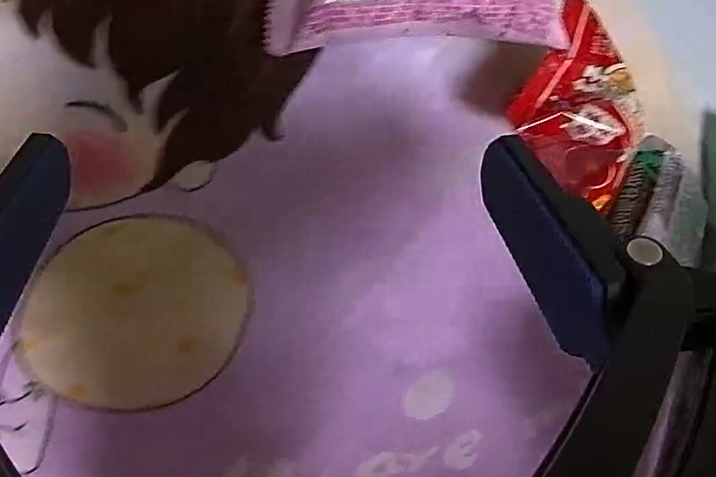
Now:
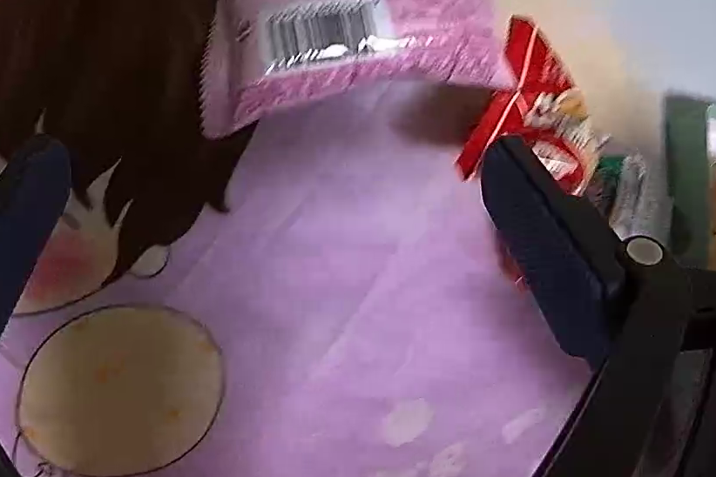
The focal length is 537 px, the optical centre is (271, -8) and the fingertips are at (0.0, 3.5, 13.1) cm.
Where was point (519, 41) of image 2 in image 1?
[573, 13]
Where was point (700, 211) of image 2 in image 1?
out of view
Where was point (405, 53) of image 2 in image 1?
out of view
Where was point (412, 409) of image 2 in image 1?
[435, 382]
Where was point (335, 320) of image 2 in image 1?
[369, 269]
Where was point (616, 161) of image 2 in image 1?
[655, 155]
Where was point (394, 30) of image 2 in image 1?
out of view
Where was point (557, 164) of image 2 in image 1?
[603, 128]
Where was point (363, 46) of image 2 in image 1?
out of view
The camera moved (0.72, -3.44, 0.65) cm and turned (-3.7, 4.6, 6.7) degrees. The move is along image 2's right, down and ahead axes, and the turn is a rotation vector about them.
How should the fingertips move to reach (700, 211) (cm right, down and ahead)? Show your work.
Match in image 1: out of view, so can't triangulate
Depth ≈ 19.0 cm
Right of the camera ≈ 21.8 cm
Down from the camera ≈ 11.1 cm
Offset = (right, down, depth) - fingertips = (21.8, 11.1, 19.0) - (0.0, 3.5, 13.1) = (21.8, 7.6, 5.9) cm
Is that point where the fingertips would close? no
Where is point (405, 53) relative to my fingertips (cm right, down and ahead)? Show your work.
Match in image 1: out of view, so can't triangulate
Depth ≈ 15.7 cm
Right of the camera = (x - centre x) * depth / focal length = (405 - 271) * 15.7 / 537 = 3.9 cm
Down from the camera = (y - centre y) * depth / focal length = (53 - (-8)) * 15.7 / 537 = 1.8 cm
Offset = (right, down, depth) - fingertips = (3.9, 1.8, 15.7) - (0.0, 3.5, 13.1) = (3.9, -1.7, 2.6) cm
Is that point where the fingertips would close? no
